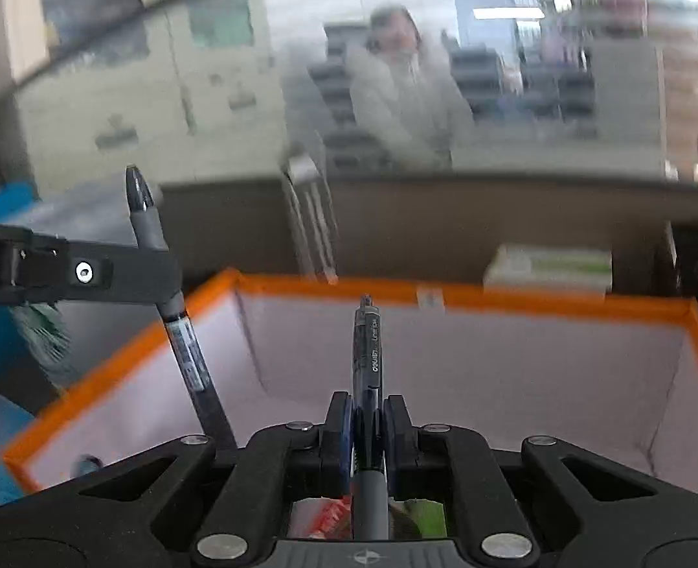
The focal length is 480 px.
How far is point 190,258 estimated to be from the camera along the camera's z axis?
568 mm

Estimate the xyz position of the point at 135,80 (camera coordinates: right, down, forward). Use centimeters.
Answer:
(-25.5, -24.2, 50.1)

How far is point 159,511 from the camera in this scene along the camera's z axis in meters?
0.062

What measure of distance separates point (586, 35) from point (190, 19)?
1.234 feet

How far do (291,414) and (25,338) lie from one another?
21.2 cm

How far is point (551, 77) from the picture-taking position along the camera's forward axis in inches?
12.22

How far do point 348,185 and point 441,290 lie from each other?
7.79 inches

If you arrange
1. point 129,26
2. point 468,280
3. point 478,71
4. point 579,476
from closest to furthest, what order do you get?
1. point 579,476
2. point 478,71
3. point 468,280
4. point 129,26

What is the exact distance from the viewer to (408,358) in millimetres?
284

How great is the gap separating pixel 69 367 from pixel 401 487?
1.002ft

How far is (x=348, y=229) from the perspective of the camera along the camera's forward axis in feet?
1.455

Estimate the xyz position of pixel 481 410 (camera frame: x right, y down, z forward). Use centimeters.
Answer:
(8.0, 7.6, 27.8)

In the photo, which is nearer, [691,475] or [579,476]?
[579,476]

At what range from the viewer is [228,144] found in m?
0.479

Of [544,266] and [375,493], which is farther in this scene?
[544,266]

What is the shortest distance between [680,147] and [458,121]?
17.5cm

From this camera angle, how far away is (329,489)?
0.089m

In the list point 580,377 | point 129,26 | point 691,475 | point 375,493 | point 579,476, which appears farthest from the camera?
point 129,26

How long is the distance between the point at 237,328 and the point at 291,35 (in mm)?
261

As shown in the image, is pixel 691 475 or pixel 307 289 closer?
pixel 691 475

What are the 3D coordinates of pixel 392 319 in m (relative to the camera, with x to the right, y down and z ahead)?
(0.025, 0.021, 0.277)

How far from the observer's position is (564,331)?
0.762 ft

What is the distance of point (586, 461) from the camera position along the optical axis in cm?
7.6
